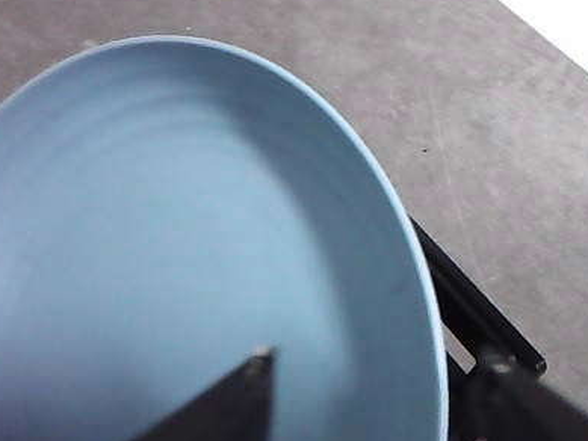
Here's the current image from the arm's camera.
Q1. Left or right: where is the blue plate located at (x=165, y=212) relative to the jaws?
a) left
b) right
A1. a

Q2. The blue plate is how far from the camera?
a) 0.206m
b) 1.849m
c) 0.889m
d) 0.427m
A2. a

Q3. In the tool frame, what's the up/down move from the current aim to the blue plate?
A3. 0.005m up

